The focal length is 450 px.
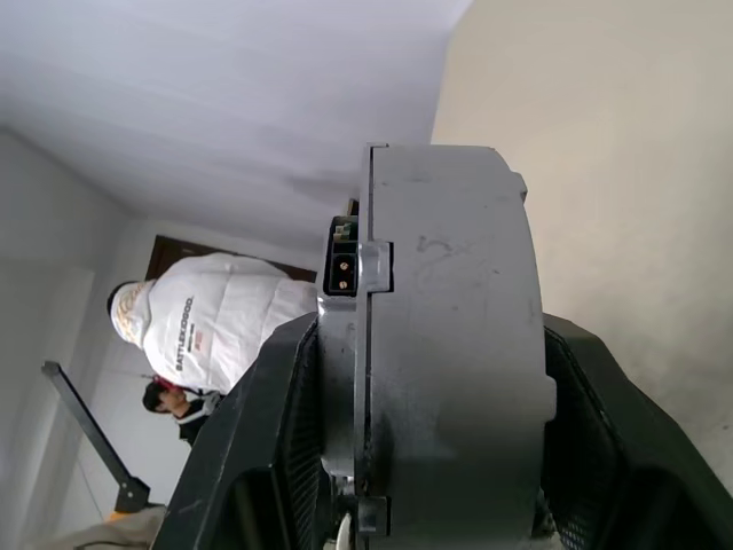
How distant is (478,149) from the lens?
0.088 metres

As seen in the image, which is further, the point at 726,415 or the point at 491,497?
the point at 726,415

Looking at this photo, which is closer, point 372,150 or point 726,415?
point 372,150

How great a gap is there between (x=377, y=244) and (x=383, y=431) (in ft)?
0.092

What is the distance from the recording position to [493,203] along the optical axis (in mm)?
78

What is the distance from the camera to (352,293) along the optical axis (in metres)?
0.077

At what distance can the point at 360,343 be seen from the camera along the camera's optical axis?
6.6 centimetres

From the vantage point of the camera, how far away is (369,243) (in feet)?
0.235

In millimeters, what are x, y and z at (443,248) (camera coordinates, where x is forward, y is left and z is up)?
(73, -13, 4)

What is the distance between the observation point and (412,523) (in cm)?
6.7

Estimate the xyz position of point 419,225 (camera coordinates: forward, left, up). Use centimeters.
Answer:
(7.5, -1.0, 0.8)

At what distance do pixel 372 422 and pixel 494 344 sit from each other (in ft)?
0.068

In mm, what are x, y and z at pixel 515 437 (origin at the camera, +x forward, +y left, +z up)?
(64, -22, -23)

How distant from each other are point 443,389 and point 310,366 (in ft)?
0.074

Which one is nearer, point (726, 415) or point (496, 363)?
point (496, 363)

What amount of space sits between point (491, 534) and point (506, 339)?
1.18 inches

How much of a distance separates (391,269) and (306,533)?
0.042 m

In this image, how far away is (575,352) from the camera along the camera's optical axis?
0.226 ft

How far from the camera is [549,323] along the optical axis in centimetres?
7.9

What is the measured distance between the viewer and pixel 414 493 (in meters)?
0.066

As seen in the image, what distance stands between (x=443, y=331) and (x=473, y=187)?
0.029 m
